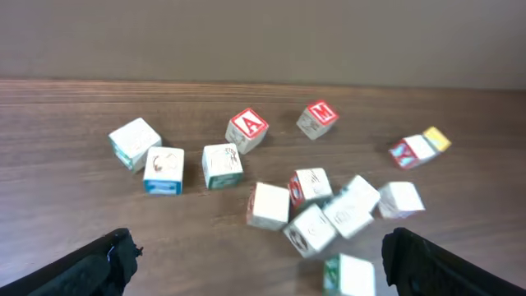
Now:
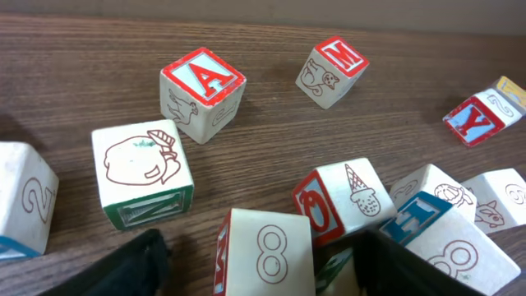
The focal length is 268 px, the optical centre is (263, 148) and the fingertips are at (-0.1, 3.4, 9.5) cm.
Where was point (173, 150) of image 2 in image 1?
[235, 157]
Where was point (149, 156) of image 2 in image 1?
[226, 158]
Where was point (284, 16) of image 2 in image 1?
[295, 80]
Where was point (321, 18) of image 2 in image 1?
[319, 80]
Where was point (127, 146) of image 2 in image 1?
[218, 153]
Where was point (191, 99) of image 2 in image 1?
[242, 134]
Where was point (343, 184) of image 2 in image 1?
[308, 179]
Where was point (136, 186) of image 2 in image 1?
[221, 170]
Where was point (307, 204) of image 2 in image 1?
[291, 187]
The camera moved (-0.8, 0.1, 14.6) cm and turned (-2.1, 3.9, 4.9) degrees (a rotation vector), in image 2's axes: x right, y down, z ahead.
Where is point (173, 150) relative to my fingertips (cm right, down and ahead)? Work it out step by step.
Same point in image 1: (235, 157)
Lens distortion: small
Corrected for the turn = (235, 157) rotated by (2.1, -3.9, -4.9) degrees = (217, 150)
Parallax in x = 217 - 173 = 44 px
Pixels from centre = 217 - 263 = -46 px
Depth = (focal length × move right - pixels from centre × move ahead) / parallax = (268 × (-0.8) - (-46) × 14.6) / 44 = (-214.4 - (-671.6)) / 44 = 457.2 / 44 = 10.4 cm
Right of the camera = (x - centre x) × depth / focal length = (173 - 263) × 10.4 / 268 = -3.5 cm
Down from the camera = (y - centre y) × depth / focal length = (150 - 148) × 10.4 / 268 = 0.1 cm
From the fingertips = (right, down, depth) - fingertips = (-3.5, 0.1, 10.4) - (-0.1, 3.4, 9.5) = (-3.4, -3.3, 0.9) cm
Would the fingertips close on that exact spot? no
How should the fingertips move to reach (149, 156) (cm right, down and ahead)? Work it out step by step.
Same point in image 1: (226, 158)
Lens distortion: small
Corrected for the turn = (226, 158) rotated by (2.1, -3.9, -4.9) degrees = (208, 152)
Parallax in x = 208 - 149 = 59 px
Pixels from centre = 208 - 263 = -55 px
Depth = (focal length × move right - pixels from centre × move ahead) / parallax = (268 × (-0.8) - (-55) × 14.6) / 59 = (-214.4 - (-803)) / 59 = 588.6 / 59 = 10.0 cm
Right of the camera = (x - centre x) × depth / focal length = (149 - 263) × 10.0 / 268 = -4.3 cm
Down from the camera = (y - centre y) × depth / focal length = (156 - 148) × 10.0 / 268 = 0.3 cm
From the fingertips = (right, down, depth) - fingertips = (-4.3, 0.3, 10.0) - (-0.1, 3.4, 9.5) = (-4.2, -3.1, 0.5) cm
Would the fingertips close on that exact spot? no
